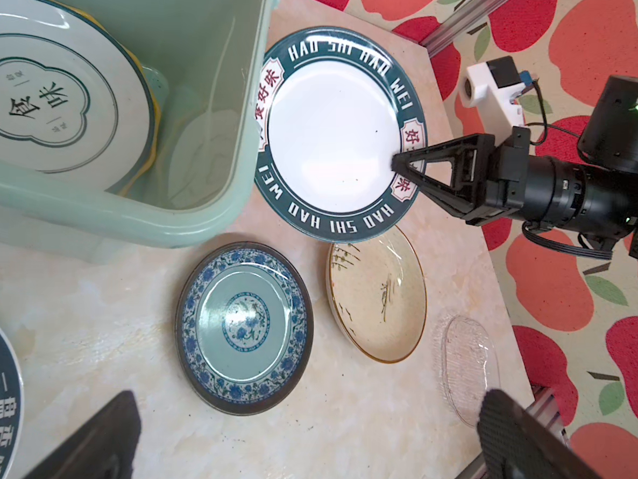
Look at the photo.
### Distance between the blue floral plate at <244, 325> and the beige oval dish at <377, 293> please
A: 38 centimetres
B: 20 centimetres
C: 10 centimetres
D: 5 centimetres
B

